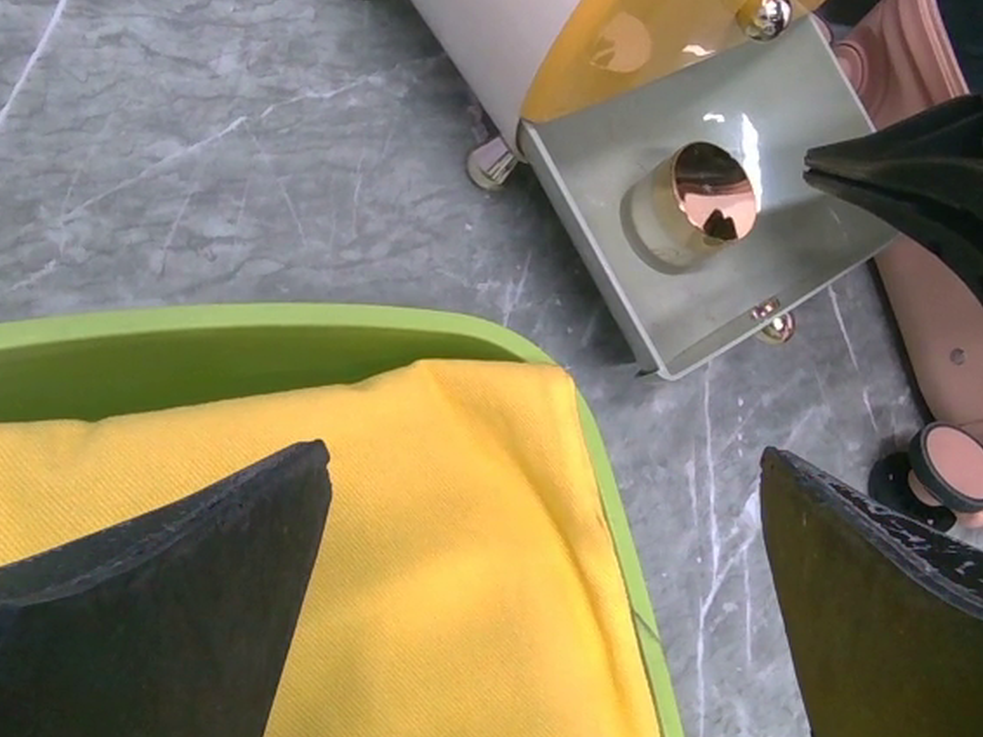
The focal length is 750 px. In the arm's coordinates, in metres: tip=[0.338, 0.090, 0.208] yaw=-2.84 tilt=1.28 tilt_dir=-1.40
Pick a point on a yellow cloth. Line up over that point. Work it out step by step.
Yellow cloth: pixel (410, 543)
Spot straight below the gripper: (411, 540)
Error right in the picture ≈ 0.000 m
Error up in the picture ≈ -0.001 m
Picture right, in the arm's axes = (cos(yaw), sin(yaw)) = (cos(-2.84), sin(-2.84)) = (-0.955, -0.297)
Picture up, in the arm's axes = (-sin(yaw), cos(yaw)) = (0.297, -0.955)
Move = error right × picture right + error up × picture up = 0.000 × (-0.955, -0.297) + (-0.001) × (0.297, -0.955) = (0.000, 0.001) m
New position = tip + move = (0.338, 0.090) + (0.000, 0.001) = (0.338, 0.091) m
Length of the move = √(0.000² + 0.001²) = 0.001 m
Lined up before moving (within 0.02 m)? 0.001 < 0.02, so yes
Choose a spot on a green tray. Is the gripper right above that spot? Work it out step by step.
Green tray: pixel (184, 343)
Spot straight below the gripper: (411, 540)
Error right in the picture ≈ -0.079 m
Error up in the picture ≈ 0.057 m
Picture right, in the arm's axes = (cos(yaw), sin(yaw)) = (cos(-2.84), sin(-2.84)) = (-0.955, -0.297)
Picture up, in the arm's axes = (-sin(yaw), cos(yaw)) = (0.297, -0.955)
Move = error right × picture right + error up × picture up = -0.079 × (-0.955, -0.297) + 0.057 × (0.297, -0.955) = (0.092, -0.031) m
New position = tip + move = (0.338, 0.090) + (0.092, -0.031) = (0.430, 0.059) m
Length of the move = √(0.092² + (-0.031)²) = 0.097 m
Lined up (within 0.02 m)? 0.097 ≥ 0.02, so no
